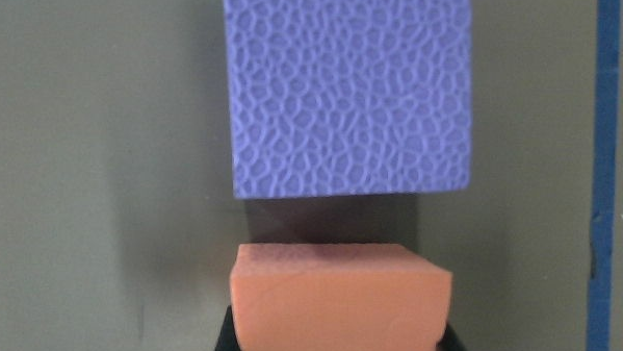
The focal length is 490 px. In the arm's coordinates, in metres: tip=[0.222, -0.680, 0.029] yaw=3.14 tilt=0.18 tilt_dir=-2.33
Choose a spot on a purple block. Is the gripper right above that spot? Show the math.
Purple block: at (351, 79)
Going straight down, the gripper lands at: (333, 330)
Offset right in the image ≈ -0.001 m
Offset up in the image ≈ 0.073 m
Image right, in the arm's axes = (cos(yaw), sin(yaw)) = (cos(3.14), sin(3.14)) = (-1.000, 0.002)
Image up, in the arm's axes = (-sin(yaw), cos(yaw)) = (-0.002, -1.000)
Move = offset right * image right + offset up * image up = -0.001 * (-1.000, 0.002) + 0.073 * (-0.002, -1.000) = (0.001, -0.073) m
New position = tip + move = (0.222, -0.680) + (0.001, -0.073) = (0.223, -0.753) m
Distance to move = sqrt(0.001^2 + (-0.073)^2) = 0.073 m
Lined up (within 0.02 m)? 0.073 >= 0.02, so no
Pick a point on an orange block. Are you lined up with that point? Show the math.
Orange block: at (336, 349)
Going straight down, the gripper lands at: (333, 330)
Offset right in the image ≈ -0.005 m
Offset up in the image ≈ 0.005 m, after correcting for the viewing angle (in raw pixels, the point is below the landing spot)
Image right, in the arm's axes = (cos(yaw), sin(yaw)) = (cos(3.14), sin(3.14)) = (-1.000, 0.002)
Image up, in the arm's axes = (-sin(yaw), cos(yaw)) = (-0.002, -1.000)
Move = offset right * image right + offset up * image up = -0.005 * (-1.000, 0.002) + 0.005 * (-0.002, -1.000) = (0.005, -0.005) m
New position = tip + move = (0.222, -0.680) + (0.005, -0.005) = (0.227, -0.685) m
Distance to move = sqrt(0.005^2 + (-0.005)^2) = 0.007 m
Lined up (within 0.02 m)? 0.007 < 0.02, so yes
